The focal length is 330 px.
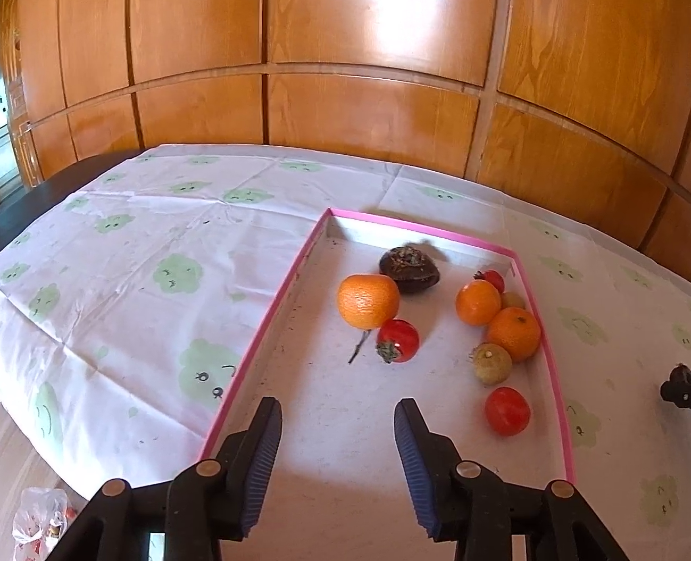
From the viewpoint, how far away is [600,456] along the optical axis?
155 mm

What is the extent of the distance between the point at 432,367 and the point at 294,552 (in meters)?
0.14

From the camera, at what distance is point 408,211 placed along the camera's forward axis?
380 millimetres

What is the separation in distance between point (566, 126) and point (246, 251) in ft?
1.68

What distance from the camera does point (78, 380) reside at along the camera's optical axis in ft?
0.56

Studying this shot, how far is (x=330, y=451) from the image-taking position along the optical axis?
0.15 meters

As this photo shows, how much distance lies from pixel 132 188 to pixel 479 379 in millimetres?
534

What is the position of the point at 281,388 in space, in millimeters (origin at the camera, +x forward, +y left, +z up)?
(183, 38, -63)

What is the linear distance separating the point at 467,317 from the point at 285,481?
0.546ft

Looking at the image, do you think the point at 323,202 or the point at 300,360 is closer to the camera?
the point at 300,360

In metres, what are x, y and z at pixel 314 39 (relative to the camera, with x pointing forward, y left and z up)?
(0.440, 0.047, 0.410)

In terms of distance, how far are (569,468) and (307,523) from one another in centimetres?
14.3

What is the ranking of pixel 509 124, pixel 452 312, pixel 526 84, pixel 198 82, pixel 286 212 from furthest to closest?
pixel 198 82 > pixel 509 124 > pixel 526 84 > pixel 286 212 > pixel 452 312

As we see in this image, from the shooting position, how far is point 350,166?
1.584ft

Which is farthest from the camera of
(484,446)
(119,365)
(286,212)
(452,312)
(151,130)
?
(151,130)

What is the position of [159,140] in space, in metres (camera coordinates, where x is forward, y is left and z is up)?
(0.643, 0.439, 0.353)

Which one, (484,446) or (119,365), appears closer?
(484,446)

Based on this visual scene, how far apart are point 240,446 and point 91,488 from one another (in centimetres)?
15.0

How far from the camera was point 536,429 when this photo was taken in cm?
16.9

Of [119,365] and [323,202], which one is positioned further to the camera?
[323,202]

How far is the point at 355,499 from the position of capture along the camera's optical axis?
0.14 m

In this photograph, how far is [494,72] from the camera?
0.40 meters

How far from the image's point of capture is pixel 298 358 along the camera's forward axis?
0.20m
